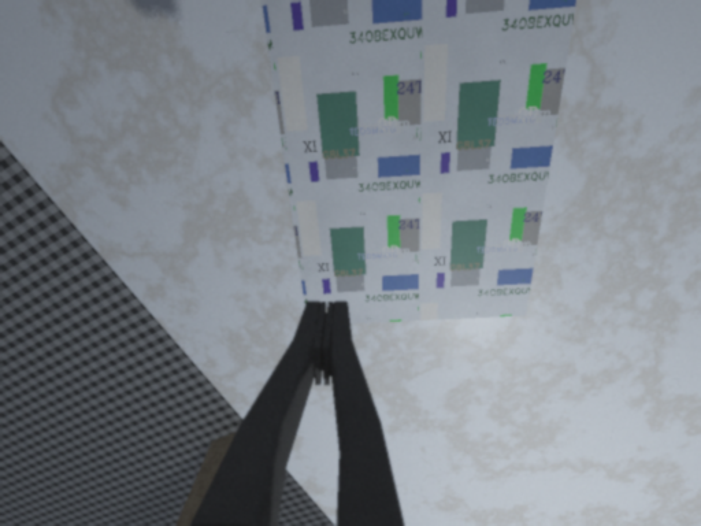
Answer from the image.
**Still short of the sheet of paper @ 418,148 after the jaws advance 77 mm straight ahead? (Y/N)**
Y.

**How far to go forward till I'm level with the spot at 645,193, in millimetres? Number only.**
152

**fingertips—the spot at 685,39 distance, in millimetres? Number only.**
311

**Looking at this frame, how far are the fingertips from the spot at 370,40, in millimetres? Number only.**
202

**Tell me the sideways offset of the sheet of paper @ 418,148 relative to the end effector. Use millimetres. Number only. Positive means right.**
62

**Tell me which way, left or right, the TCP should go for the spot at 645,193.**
right

